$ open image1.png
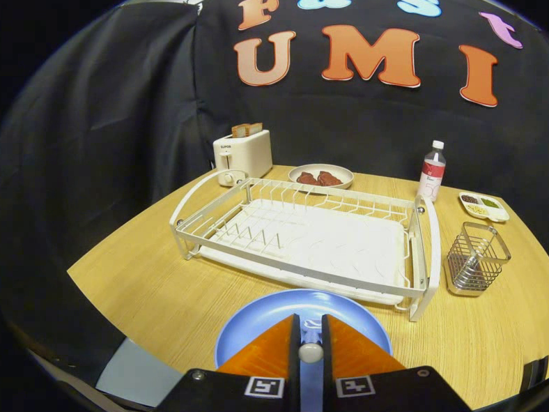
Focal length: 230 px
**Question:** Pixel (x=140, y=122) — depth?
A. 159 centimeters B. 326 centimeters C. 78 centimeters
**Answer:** C. 78 centimeters

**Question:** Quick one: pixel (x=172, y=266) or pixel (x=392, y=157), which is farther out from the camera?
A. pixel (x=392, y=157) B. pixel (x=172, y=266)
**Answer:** A. pixel (x=392, y=157)

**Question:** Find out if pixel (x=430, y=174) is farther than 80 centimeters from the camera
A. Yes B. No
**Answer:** B. No

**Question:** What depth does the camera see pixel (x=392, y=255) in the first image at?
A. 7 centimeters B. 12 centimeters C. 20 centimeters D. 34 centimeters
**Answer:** D. 34 centimeters

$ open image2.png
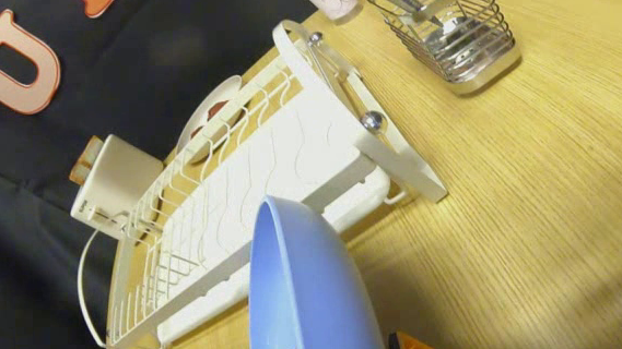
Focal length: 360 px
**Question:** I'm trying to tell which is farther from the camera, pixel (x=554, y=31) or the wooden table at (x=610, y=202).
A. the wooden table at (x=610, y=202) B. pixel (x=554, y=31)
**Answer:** B. pixel (x=554, y=31)

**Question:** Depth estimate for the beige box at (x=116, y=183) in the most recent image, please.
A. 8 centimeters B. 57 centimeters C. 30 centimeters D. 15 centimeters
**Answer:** B. 57 centimeters

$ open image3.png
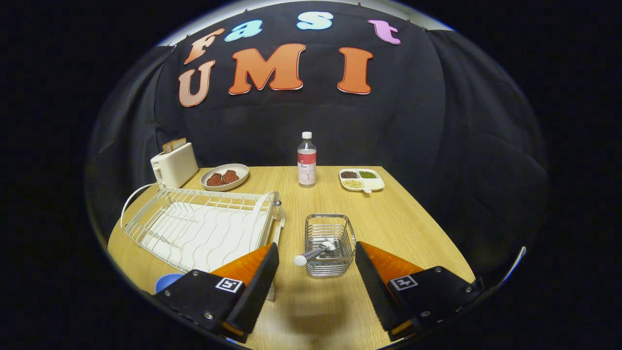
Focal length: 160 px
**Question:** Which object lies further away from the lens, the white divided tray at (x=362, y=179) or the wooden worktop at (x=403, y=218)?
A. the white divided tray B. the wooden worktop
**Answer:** A. the white divided tray

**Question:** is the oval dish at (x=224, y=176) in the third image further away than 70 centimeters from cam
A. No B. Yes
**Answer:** A. No

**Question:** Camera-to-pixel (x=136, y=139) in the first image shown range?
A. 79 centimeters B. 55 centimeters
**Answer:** A. 79 centimeters

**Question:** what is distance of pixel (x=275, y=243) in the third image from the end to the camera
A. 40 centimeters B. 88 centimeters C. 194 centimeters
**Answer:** A. 40 centimeters

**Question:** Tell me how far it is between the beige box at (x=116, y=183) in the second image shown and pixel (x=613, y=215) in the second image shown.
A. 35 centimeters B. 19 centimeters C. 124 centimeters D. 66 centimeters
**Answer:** D. 66 centimeters

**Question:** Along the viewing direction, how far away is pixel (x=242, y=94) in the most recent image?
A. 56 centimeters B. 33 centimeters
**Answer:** A. 56 centimeters

